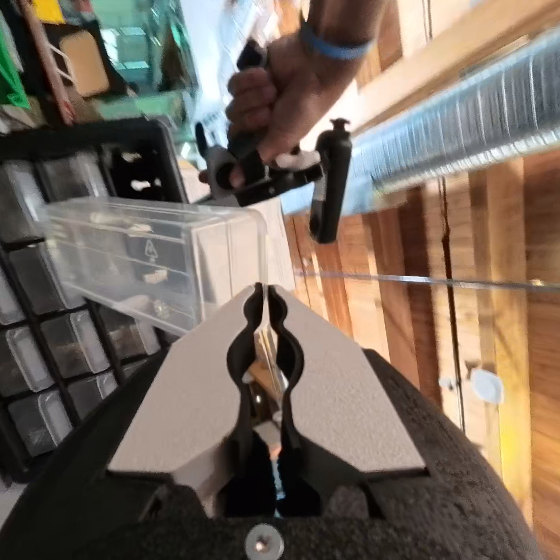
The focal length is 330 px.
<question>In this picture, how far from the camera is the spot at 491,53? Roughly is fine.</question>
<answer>2.19 meters from the camera.</answer>
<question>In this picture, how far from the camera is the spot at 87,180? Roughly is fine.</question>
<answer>0.26 meters from the camera.</answer>
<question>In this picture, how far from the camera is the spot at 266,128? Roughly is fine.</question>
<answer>0.33 meters from the camera.</answer>
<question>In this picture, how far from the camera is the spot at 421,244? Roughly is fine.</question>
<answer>3.46 meters from the camera.</answer>
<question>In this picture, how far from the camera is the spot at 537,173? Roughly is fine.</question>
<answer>2.43 meters from the camera.</answer>
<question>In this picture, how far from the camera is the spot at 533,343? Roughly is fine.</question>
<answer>2.66 meters from the camera.</answer>
